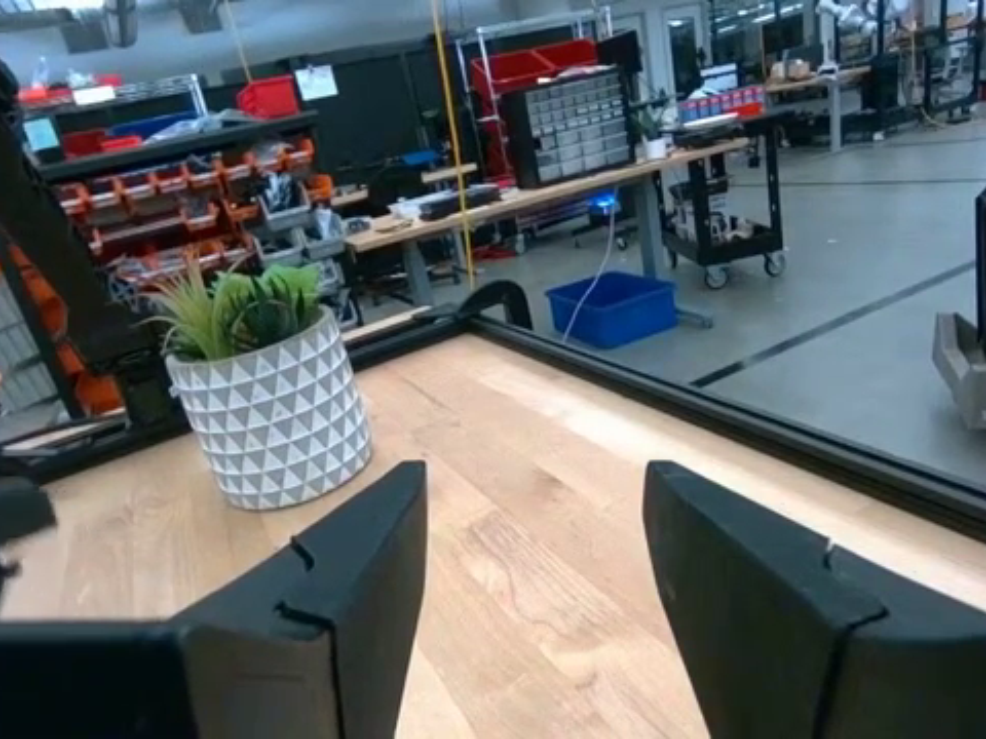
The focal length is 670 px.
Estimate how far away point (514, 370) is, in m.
0.659
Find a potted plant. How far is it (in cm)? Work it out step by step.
Pixel: (257, 366)
Edge pixels: (227, 271), (303, 500)
Span in the image = √((303 - 227)² + (500 - 271)²) = 241 px
True span ≈ 18.0 cm
Depth = focal length · true span / span in the image = 670 · 18.0 / 241 = 50.0 cm
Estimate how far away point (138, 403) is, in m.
0.682
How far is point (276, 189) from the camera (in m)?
2.083
